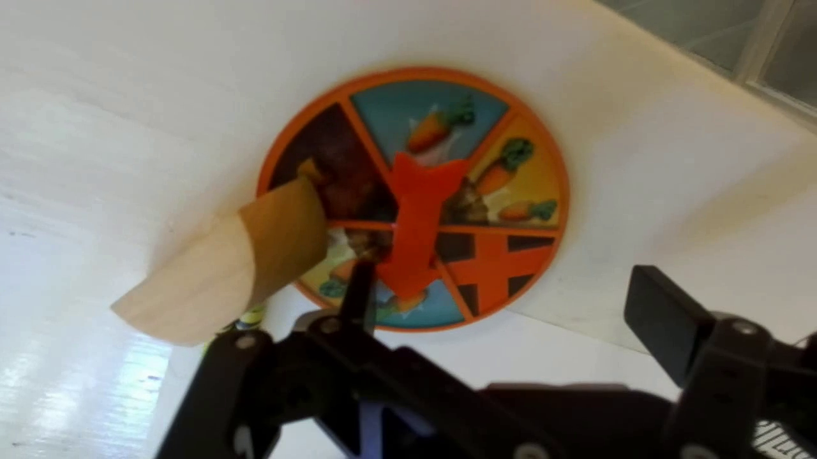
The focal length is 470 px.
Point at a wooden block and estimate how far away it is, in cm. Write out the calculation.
Pixel: (262, 247)
Edge pixels: (141, 331), (321, 206)
Apparent size = √((321 − 141)² + (331 − 206)²) = 219 px
Real size ≈ 6.2 cm
Distance = focal length × real size ÷ apparent size = 470 × 6.2 ÷ 219 = 13.3 cm
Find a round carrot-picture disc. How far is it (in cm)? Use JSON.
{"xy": [432, 113], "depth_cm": 12.9}
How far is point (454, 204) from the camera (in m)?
0.146
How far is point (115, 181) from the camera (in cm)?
13.5
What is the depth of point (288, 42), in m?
0.117
